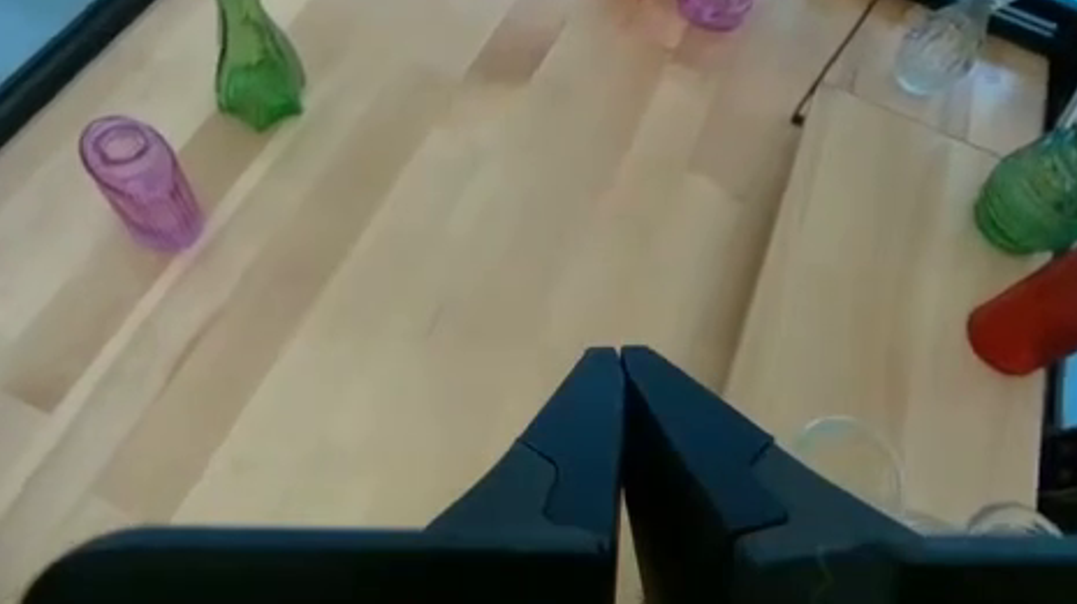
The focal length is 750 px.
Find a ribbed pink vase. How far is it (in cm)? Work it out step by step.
Position in the image: (133, 167)
Endpoints: (102, 118), (186, 245)
Size in pixels = sqrt((186 - 102)^2 + (245 - 118)^2) = 152 px
Physical size: about 9.1 cm
Distance = focal length * physical size / size in pixels = 750 * 9.1 / 152 = 44.9 cm
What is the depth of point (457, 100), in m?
0.58
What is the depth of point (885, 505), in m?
0.29
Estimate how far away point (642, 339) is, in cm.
50.8
